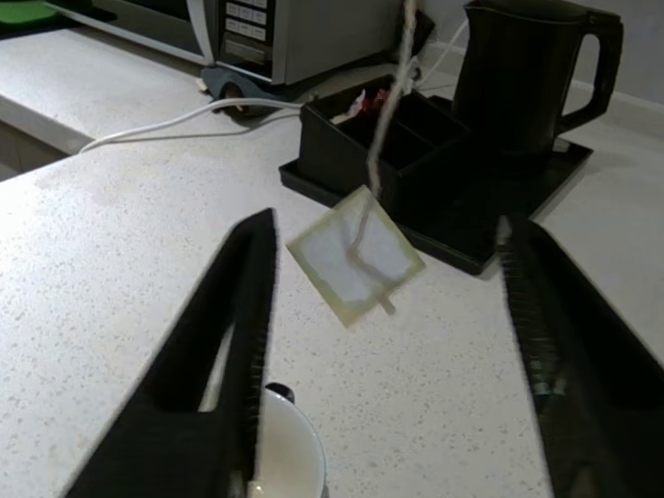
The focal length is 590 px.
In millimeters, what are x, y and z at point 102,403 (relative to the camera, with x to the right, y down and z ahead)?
(-149, 100, 380)

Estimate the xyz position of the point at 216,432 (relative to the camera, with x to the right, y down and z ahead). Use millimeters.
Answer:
(-16, 25, 79)

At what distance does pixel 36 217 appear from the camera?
542 mm

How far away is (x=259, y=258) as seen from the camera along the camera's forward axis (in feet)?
0.383

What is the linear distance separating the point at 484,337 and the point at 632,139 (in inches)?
20.49

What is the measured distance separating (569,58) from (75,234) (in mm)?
531

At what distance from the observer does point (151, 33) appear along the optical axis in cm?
88.8

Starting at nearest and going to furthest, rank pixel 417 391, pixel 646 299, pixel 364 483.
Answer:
pixel 364 483
pixel 417 391
pixel 646 299

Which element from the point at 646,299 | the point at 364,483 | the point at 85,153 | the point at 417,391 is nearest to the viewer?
the point at 364,483

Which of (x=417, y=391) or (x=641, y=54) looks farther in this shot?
(x=641, y=54)

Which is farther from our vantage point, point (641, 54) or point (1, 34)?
point (1, 34)

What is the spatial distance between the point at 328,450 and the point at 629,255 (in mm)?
394

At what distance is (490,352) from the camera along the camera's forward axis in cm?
45.3

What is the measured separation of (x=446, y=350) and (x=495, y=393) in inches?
1.98

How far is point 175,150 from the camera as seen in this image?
676 mm

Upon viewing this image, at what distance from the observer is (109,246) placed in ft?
1.696

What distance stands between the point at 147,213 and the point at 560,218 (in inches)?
16.94

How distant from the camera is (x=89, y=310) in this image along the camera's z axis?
1.476 ft

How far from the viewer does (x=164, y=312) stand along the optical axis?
1.486 feet

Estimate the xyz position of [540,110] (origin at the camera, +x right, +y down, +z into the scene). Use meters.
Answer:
(0.232, -0.155, 0.656)

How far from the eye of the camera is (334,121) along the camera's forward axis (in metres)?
0.600

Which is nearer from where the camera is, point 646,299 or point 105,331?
point 105,331

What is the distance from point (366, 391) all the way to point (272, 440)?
0.502 feet
